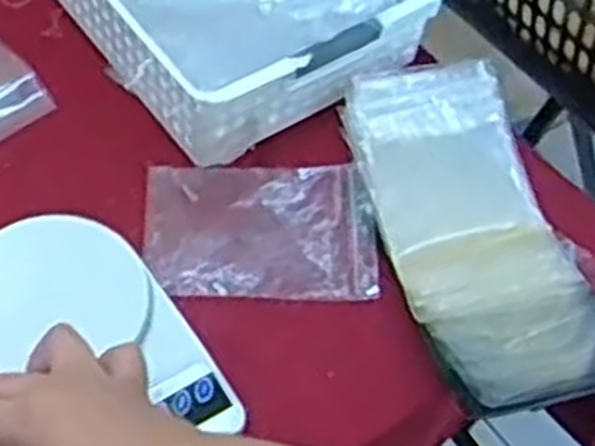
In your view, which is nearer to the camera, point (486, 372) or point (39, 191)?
point (486, 372)

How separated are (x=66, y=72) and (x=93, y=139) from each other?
0.206ft

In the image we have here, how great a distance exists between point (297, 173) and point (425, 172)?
0.087 m

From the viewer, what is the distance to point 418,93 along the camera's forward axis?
713mm

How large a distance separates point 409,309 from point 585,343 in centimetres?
10.4

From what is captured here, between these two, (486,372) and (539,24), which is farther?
(539,24)

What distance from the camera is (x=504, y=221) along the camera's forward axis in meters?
0.699

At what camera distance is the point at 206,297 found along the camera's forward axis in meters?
0.658

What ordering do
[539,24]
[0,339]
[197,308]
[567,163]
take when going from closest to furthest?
[0,339], [197,308], [539,24], [567,163]

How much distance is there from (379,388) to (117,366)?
177mm

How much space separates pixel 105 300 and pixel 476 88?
0.959 ft

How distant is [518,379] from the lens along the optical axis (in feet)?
2.005

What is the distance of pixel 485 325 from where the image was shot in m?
0.632

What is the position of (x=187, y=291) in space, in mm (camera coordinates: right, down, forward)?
(-70, 43, 659)

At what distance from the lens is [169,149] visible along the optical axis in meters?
0.711

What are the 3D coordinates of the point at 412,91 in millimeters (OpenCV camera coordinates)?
(78, -89, 715)

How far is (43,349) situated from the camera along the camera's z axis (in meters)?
0.505

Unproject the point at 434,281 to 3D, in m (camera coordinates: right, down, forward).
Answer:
(0.085, 0.036, 0.660)

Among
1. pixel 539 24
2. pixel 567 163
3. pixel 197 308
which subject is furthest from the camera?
pixel 567 163

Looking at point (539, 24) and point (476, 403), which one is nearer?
point (476, 403)

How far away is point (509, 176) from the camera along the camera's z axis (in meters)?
0.714

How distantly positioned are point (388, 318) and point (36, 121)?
288mm

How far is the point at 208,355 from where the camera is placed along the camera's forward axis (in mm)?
615
